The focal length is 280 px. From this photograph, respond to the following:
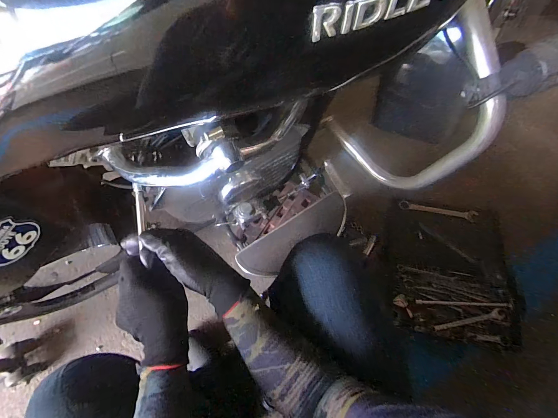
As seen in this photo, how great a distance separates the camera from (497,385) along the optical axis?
0.713 m

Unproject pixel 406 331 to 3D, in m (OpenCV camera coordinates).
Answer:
(0.352, 0.339, 0.775)

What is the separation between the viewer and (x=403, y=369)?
769 mm

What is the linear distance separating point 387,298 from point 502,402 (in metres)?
0.356

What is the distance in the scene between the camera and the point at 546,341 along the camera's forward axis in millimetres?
706

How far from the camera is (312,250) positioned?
0.447 metres

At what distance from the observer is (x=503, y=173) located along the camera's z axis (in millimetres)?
1106

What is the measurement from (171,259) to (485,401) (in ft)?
2.817

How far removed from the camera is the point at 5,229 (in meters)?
0.371

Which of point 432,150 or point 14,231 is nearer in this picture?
point 14,231

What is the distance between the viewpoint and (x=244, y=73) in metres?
0.276

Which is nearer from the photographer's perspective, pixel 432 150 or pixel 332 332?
pixel 332 332

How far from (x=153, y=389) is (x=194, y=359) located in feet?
1.419

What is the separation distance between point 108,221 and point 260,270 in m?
0.349

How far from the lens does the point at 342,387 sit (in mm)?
351

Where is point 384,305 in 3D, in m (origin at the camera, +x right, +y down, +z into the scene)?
(0.303, 0.277, 0.804)

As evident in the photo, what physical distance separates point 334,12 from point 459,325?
858 millimetres

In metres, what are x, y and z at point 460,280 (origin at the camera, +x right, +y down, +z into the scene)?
(0.510, 0.201, 0.786)

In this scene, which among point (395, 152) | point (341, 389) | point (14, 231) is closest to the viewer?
point (341, 389)

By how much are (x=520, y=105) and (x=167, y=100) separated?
50.71 inches

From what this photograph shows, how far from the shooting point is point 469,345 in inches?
29.07

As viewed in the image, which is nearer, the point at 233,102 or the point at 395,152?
the point at 233,102

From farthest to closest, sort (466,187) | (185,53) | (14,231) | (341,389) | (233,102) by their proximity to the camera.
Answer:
1. (466,187)
2. (14,231)
3. (341,389)
4. (233,102)
5. (185,53)
